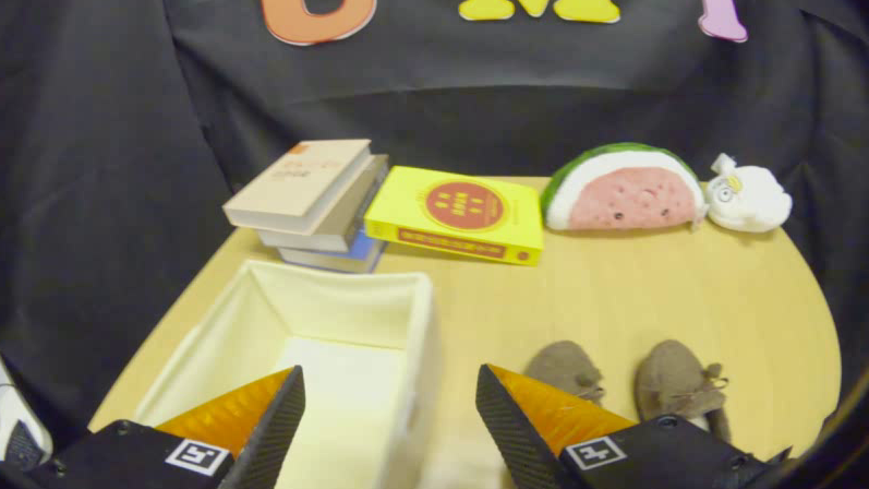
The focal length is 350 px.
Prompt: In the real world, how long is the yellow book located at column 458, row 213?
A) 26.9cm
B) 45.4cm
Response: A)

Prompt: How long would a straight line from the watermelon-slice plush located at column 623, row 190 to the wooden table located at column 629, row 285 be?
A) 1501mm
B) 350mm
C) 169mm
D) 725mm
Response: C)

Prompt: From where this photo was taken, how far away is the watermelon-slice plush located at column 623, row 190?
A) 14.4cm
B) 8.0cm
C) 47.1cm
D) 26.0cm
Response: C)

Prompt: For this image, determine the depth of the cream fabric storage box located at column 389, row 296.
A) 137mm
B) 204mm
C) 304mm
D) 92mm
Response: C)

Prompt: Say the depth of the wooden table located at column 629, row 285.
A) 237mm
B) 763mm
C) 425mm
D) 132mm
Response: C)

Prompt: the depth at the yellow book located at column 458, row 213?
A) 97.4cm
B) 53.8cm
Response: B)

